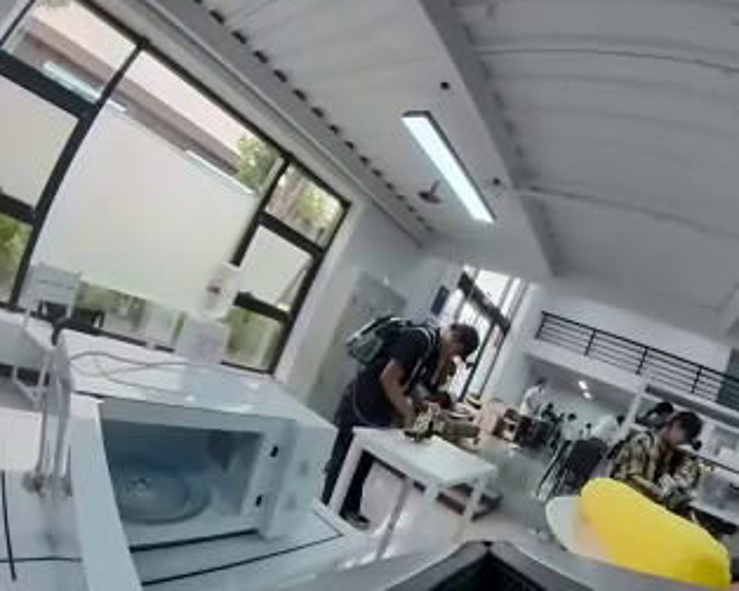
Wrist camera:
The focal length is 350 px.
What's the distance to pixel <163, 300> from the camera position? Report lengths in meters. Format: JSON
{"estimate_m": 3.256}

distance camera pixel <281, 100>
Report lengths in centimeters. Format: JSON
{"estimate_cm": 312.2}

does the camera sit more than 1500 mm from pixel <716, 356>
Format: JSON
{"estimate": true}

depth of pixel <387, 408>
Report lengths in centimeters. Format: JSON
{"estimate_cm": 208.7}

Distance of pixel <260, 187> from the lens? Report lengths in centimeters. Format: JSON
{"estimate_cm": 364.7}

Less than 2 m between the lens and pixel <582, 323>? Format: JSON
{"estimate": false}

